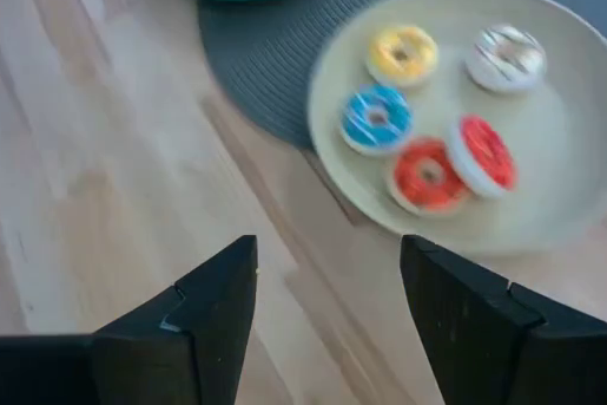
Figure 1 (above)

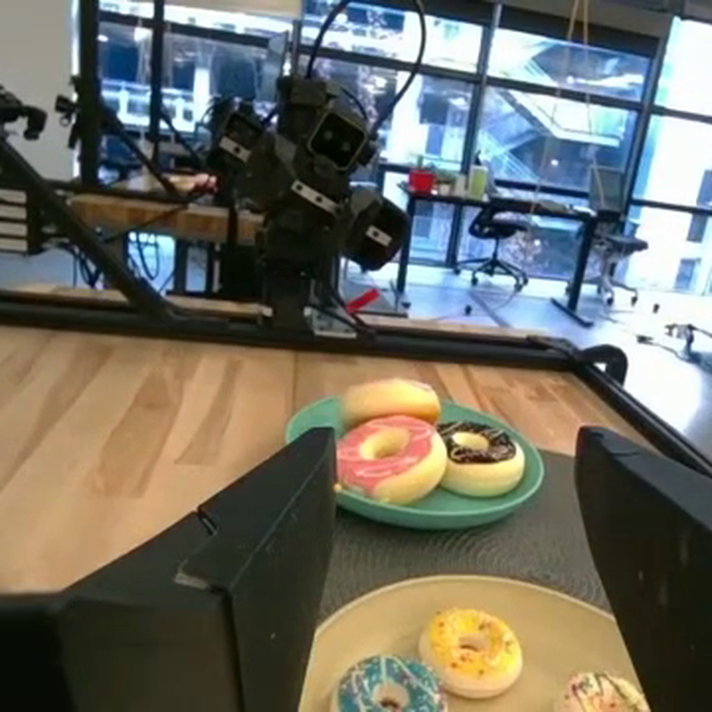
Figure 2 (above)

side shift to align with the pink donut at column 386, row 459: Left: 1.1 in.
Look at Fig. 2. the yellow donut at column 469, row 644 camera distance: 12.4 in.
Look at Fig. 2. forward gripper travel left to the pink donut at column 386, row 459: 11.9 in.
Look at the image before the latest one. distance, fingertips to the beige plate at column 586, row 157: 8.4 in.
